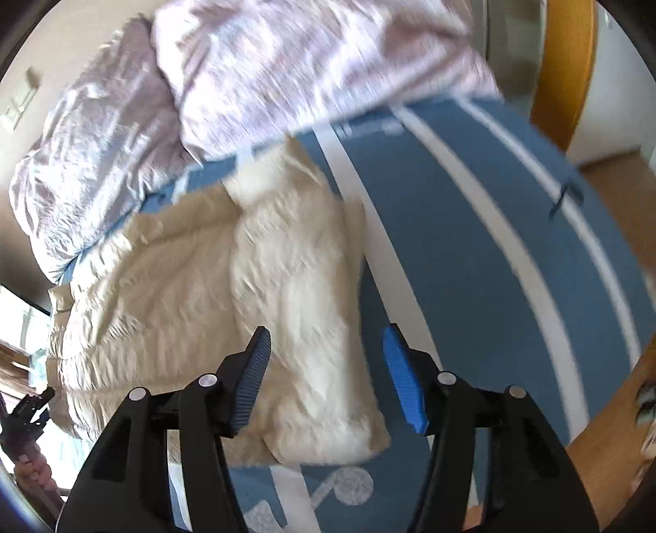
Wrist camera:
Input: Please tell me whether the spot at (185, 160) or the spot at (462, 362) is farther from the camera.
Output: spot at (185, 160)
Input: What's the z-distance of the spot at (367, 97) from the camera? Answer in centimeters. Digits only.
Output: 30.1
Input: With the spot at (274, 74) as zero, what's the depth of the spot at (178, 109)? Answer in centimeters. Digits only.
Output: 5.5
Input: Find the distance between the spot at (184, 138) and the camera. Answer in centimeters. Digits only.
Output: 34.6
Input: How far away from the viewer does the spot at (161, 82) sit? Answer in centimeters. Digits only.
Output: 27.5
